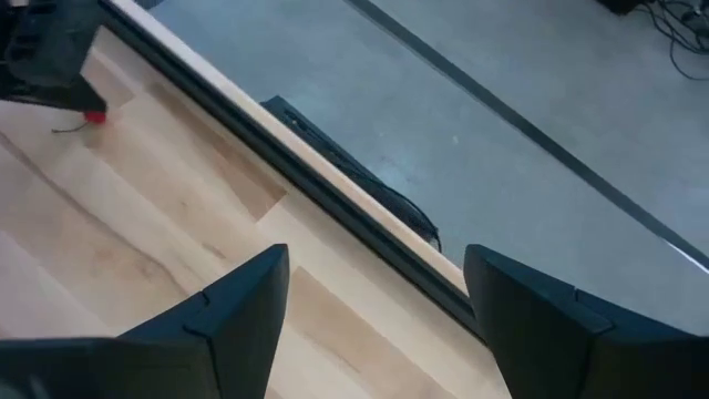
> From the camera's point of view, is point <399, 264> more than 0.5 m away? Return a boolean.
false
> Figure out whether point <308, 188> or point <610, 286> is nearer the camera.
point <308, 188>
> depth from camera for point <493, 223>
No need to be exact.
1.4 m
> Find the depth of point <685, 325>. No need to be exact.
1.4 m
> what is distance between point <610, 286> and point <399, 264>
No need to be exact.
1.4 m
